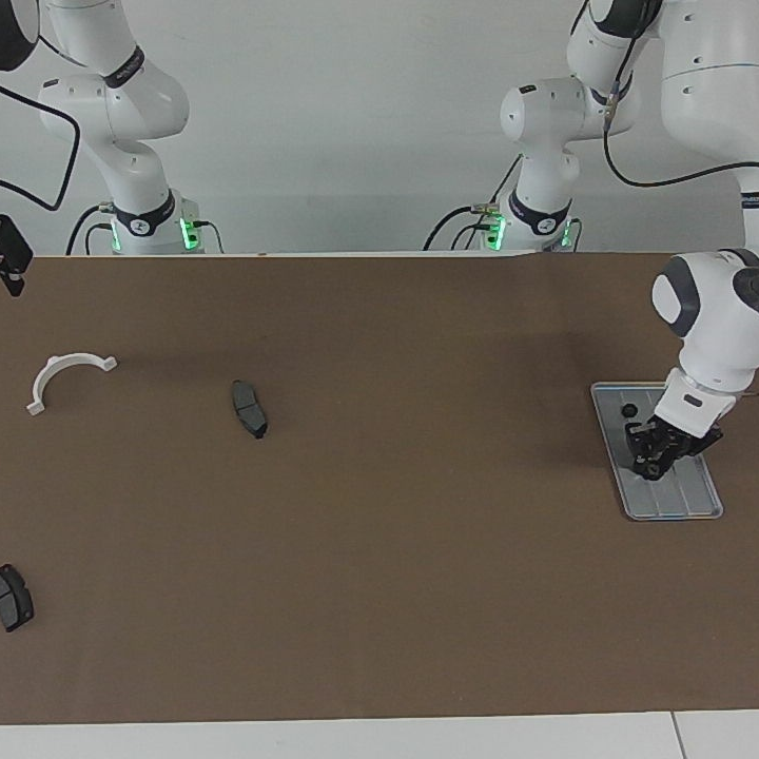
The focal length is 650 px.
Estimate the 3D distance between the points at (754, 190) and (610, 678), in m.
0.64
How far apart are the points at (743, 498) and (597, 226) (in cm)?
128.7
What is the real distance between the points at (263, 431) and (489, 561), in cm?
39.0
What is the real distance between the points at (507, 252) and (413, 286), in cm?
30.2
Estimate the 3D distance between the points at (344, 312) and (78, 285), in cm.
49.2
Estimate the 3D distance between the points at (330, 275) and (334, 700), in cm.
72.8
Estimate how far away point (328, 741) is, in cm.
76.8
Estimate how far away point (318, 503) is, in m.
0.94
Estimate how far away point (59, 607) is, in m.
0.85
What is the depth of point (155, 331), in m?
1.13
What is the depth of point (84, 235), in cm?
142.0
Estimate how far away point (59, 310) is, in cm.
115.2
